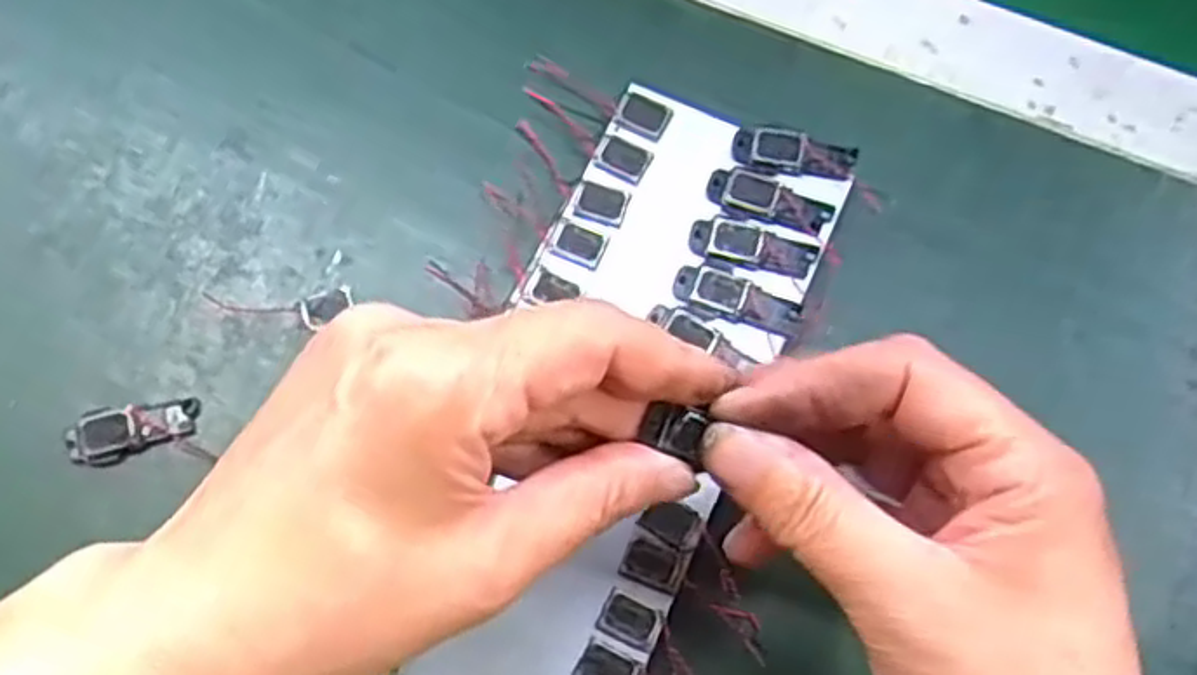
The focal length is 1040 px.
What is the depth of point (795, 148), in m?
0.337
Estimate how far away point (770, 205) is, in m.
0.331
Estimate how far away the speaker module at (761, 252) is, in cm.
32.9
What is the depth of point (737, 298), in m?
0.322
